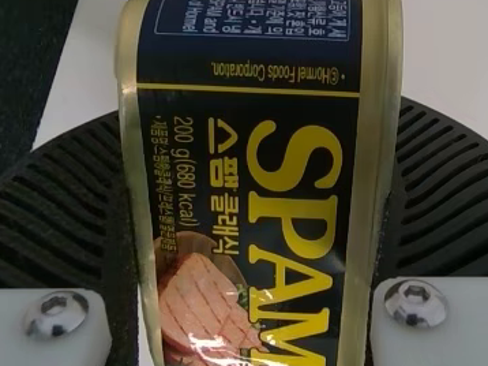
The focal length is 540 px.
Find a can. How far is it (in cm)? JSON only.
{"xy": [258, 77], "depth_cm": 8.7}
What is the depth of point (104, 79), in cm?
17.7
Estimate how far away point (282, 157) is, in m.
0.09
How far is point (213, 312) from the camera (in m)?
0.10
